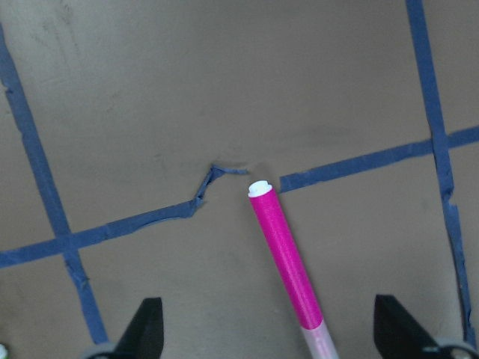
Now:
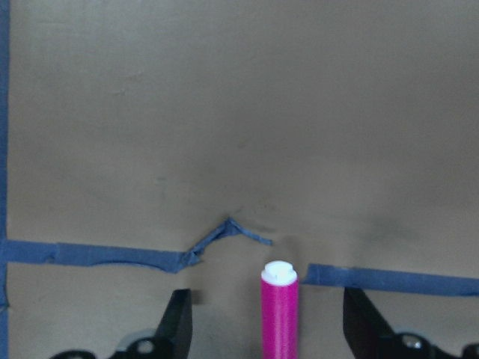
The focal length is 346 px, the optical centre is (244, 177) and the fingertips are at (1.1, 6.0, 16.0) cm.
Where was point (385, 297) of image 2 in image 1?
[343, 181]
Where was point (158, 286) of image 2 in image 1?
[183, 230]
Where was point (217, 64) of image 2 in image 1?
[165, 65]
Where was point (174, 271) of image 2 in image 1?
[190, 215]
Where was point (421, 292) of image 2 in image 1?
[367, 168]
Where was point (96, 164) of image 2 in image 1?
[111, 161]
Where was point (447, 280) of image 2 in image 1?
[381, 154]
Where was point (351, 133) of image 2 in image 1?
[271, 78]
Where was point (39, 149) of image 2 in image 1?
[71, 165]
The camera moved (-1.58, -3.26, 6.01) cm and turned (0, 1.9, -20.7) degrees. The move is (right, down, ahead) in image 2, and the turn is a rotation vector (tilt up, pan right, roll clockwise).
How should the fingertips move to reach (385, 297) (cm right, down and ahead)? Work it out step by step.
Same point in image 1: (343, 181)
Lens distortion: small
Without the rotation = (343, 181) rotated by (0, -1.9, 20.7) degrees = (323, 213)
Shift in y = 213 - 297 = -84 px
Pixels from centre = 213 - 177 = 36 px
Depth = (focal length * move down - pixels from centre * move ahead) / shift = (346 * (-3.26) - 36 * 6.01) / (-84) = (-1127.96 - 216.36) / (-84) = -1344.32 / (-84) = 16.0 cm
Right of the camera = (x - centre x) * depth / focal length = (385 - 244) * 16.0 / 346 = 6.5 cm
Down from the camera = (y - centre y) * depth / focal length = (297 - 177) * 16.0 / 346 = 5.5 cm
From the fingertips = (right, down, depth) - fingertips = (6.5, 5.5, 16.0) - (1.1, 6.0, 16.0) = (5.4, -0.5, 0.0) cm
If I closed now, would that point be between the fingertips? no
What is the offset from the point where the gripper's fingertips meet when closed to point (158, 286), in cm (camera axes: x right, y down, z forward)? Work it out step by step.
Same point in image 1: (183, 230)
Lens distortion: small
Without the rotation = (183, 230) rotated by (0, -1.9, 20.7) degrees = (156, 203)
Shift in y = 203 - 286 = -83 px
Pixels from centre = 203 - 177 = 26 px
Depth = (focal length * move down - pixels from centre * move ahead) / shift = (346 * (-3.26) - 26 * 6.01) / (-83) = (-1127.96 - 156.26) / (-83) = -1284.22 / (-83) = 15.5 cm
Right of the camera = (x - centre x) * depth / focal length = (158 - 244) * 15.5 / 346 = -3.9 cm
Down from the camera = (y - centre y) * depth / focal length = (286 - 177) * 15.5 / 346 = 4.9 cm
From the fingertips = (right, down, depth) - fingertips = (-3.9, 4.9, 15.5) - (1.1, 6.0, 16.0) = (-5.0, -1.1, -0.5) cm
If I closed now, would that point be between the fingertips? maybe
